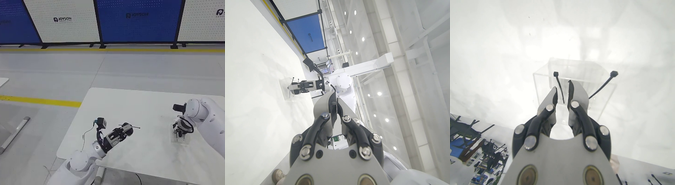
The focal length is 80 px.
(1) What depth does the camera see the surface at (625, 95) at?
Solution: around 12.8 cm
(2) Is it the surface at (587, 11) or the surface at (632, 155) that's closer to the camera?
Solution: the surface at (587, 11)
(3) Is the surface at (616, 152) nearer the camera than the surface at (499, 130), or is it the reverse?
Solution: the surface at (616, 152)
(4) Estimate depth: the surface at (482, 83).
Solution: around 18.4 cm
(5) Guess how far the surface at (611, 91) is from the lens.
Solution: around 12.9 cm
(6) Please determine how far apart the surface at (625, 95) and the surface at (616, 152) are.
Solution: around 21.8 cm
